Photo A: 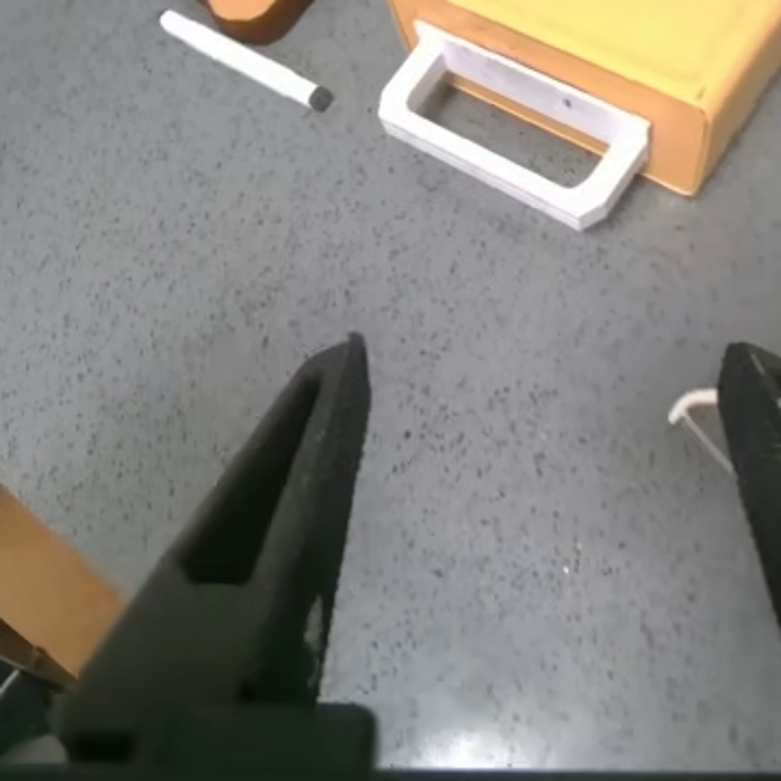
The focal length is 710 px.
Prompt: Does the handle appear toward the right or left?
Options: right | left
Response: right

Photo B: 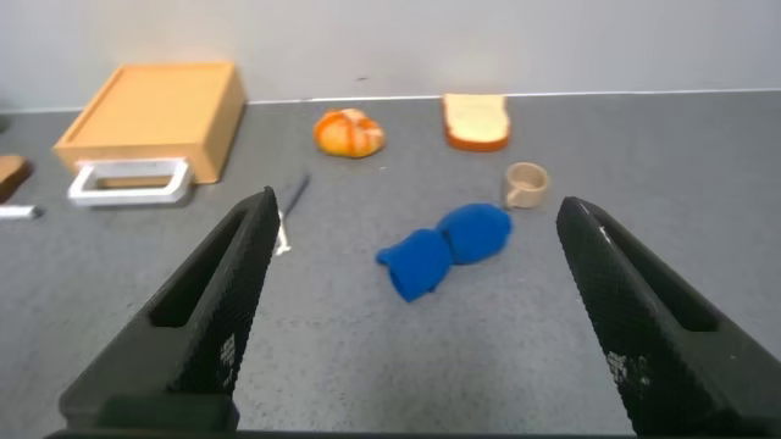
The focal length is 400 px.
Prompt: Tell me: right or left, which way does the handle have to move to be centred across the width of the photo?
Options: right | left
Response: right

